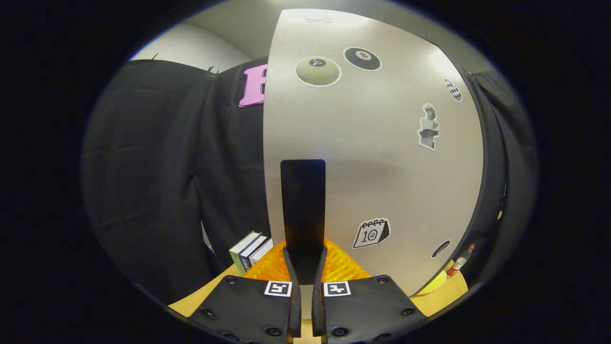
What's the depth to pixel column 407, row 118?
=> It's about 13.1 centimetres away.
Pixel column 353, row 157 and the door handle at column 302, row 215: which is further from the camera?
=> It's pixel column 353, row 157.
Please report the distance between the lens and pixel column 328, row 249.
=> Somewhere near 11.6 centimetres.
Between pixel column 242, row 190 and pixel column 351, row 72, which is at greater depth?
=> Pixel column 242, row 190 sits farther back.
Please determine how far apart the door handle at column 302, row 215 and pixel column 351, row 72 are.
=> Looks like 16.6 centimetres.
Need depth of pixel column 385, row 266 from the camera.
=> Estimated at 16.5 centimetres.
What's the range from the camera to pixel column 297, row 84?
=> Maybe 12.6 centimetres.
